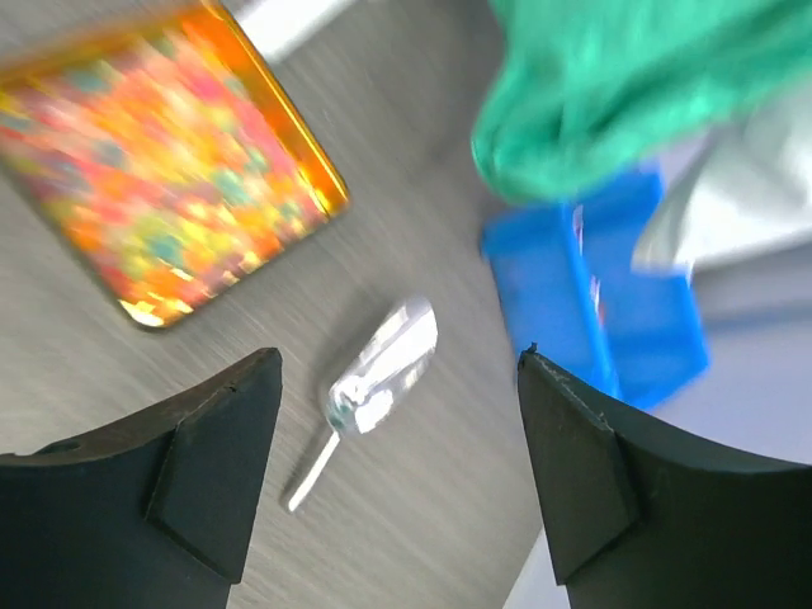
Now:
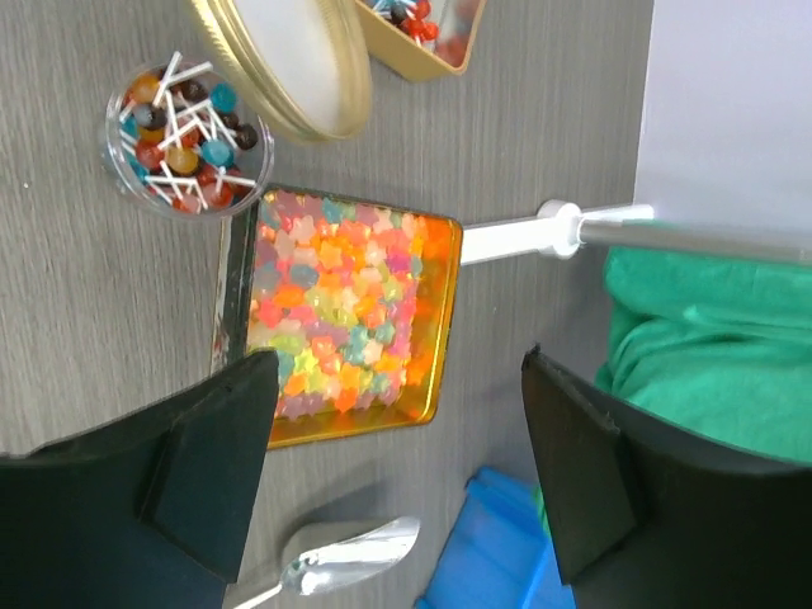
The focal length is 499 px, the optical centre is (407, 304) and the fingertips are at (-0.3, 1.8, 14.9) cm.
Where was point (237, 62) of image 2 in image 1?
out of view
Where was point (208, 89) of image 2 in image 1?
out of view
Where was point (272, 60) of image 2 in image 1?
out of view
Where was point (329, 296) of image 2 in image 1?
[157, 160]
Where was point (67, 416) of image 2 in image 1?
out of view
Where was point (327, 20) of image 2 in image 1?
out of view
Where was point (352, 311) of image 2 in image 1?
[196, 160]
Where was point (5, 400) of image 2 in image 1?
out of view
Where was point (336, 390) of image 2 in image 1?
[248, 241]
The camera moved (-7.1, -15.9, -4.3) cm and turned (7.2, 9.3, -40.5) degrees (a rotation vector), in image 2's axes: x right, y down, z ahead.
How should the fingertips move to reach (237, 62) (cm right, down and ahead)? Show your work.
Same point in image 1: out of view, so can't triangulate
Estimated depth: about 11.6 cm
Right of the camera = (x - centre x) * depth / focal length = (237 - 407) * 11.6 / 499 = -4.0 cm
Down from the camera = (y - centre y) * depth / focal length = (62 - 304) * 11.6 / 499 = -5.6 cm
Offset = (right, down, depth) - fingertips = (-4.0, -5.6, 11.6) - (-0.3, 1.8, 14.9) = (-3.7, -7.4, -3.3) cm
Would the fingertips close on that exact spot? no
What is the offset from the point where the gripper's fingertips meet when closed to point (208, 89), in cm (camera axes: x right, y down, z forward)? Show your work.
Same point in image 1: out of view, so can't triangulate
Estimated depth: about 26.3 cm
Right of the camera: about -10.6 cm
Down from the camera: about -11.5 cm
Offset = (right, down, depth) - fingertips = (-10.6, -11.5, 26.3) - (-0.3, 1.8, 14.9) = (-10.3, -13.3, 11.4) cm
Would the fingertips close on that exact spot? no
